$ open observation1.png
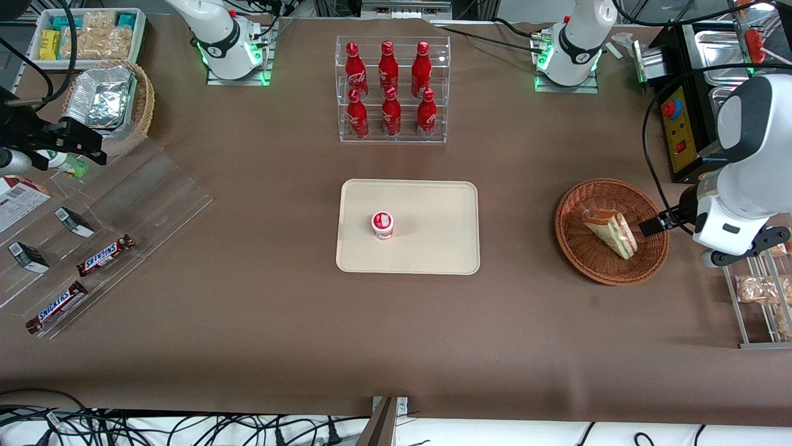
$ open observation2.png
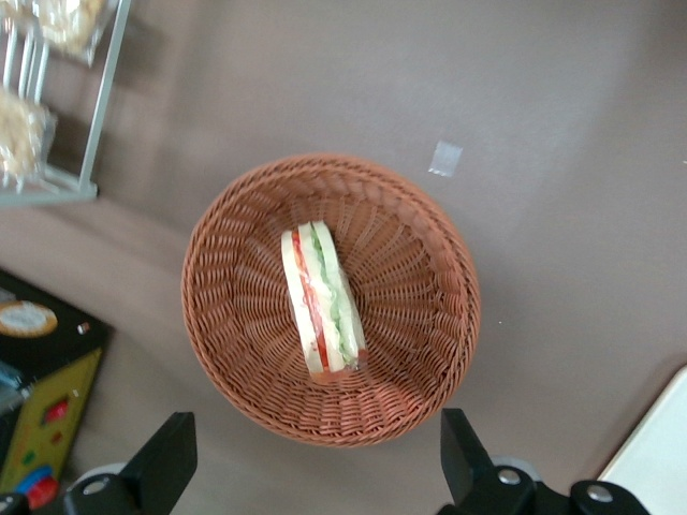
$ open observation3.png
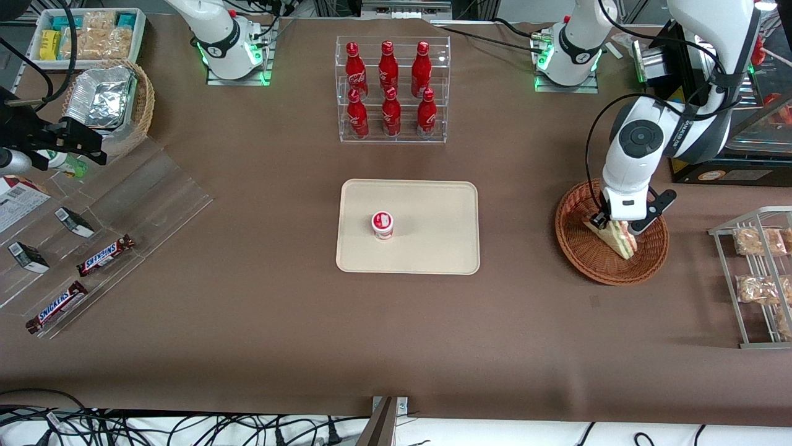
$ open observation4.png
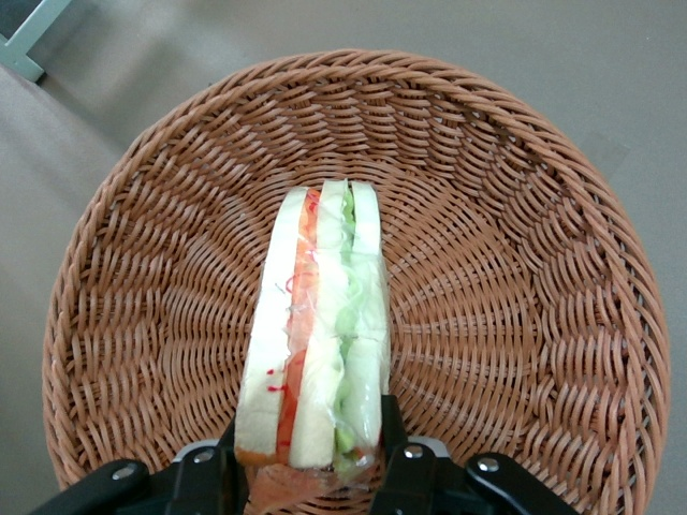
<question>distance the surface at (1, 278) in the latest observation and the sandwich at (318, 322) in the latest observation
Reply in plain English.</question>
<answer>roughly 10.5 inches</answer>
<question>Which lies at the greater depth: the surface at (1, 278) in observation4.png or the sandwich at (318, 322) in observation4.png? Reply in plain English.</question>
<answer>The surface at (1, 278) in observation4.png is farther.</answer>
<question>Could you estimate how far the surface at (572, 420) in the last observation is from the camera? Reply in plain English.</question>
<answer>Roughly 7.5 inches.</answer>
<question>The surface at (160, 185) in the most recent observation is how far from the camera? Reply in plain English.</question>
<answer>9.3 inches, roughly.</answer>
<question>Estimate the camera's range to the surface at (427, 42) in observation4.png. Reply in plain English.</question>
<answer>I'd say 10.6 inches.</answer>
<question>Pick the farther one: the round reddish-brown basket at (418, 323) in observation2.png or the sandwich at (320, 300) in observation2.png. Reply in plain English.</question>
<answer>Farther: the round reddish-brown basket</answer>
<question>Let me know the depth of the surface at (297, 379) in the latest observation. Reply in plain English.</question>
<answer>It's about 5.6 inches away.</answer>
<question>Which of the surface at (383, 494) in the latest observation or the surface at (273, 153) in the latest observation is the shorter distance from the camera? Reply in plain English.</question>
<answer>Looks like the surface at (383, 494) in the latest observation.</answer>
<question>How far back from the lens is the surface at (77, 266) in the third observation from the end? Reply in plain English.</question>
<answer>The depth is 19.7 inches.</answer>
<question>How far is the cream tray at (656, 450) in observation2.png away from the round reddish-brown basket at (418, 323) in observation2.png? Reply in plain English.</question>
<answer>I'd say 11.1 inches.</answer>
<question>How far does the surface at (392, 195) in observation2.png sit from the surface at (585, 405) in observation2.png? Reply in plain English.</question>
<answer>I'd say 12.0 inches.</answer>
